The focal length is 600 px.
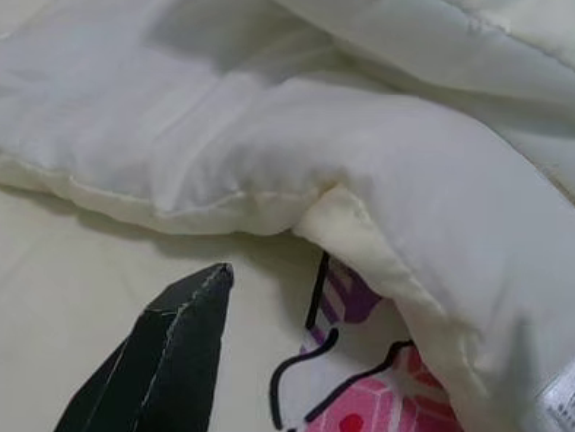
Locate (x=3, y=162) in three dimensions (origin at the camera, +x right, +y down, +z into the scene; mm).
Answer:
(-105, -20, 229)

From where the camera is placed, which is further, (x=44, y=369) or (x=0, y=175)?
(x=0, y=175)

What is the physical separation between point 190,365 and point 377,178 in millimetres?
91

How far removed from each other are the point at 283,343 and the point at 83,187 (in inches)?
3.50

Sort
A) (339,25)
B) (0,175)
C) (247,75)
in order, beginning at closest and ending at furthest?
1. (339,25)
2. (247,75)
3. (0,175)

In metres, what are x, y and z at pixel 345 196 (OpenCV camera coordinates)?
(0.016, -0.006, 0.166)

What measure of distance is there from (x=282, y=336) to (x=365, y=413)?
3.5 cm

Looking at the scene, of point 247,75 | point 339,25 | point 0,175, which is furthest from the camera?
point 0,175

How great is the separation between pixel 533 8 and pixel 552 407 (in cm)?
10.5

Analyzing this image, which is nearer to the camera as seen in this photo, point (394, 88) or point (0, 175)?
point (394, 88)

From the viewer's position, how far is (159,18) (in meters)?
0.226

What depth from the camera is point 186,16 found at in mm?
223

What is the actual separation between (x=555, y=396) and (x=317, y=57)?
4.89 inches

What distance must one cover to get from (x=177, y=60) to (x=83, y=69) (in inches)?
1.48

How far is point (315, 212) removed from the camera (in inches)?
6.66

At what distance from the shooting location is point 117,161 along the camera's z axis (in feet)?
0.675

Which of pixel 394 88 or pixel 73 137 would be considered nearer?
pixel 394 88

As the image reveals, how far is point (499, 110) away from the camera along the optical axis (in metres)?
0.174

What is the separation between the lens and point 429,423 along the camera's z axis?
180mm

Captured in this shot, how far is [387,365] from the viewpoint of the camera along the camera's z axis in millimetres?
188

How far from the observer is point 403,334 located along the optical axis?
0.194 meters

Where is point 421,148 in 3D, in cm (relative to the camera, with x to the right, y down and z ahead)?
(3.8, -1.9, 16.8)

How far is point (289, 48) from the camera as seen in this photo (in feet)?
0.662
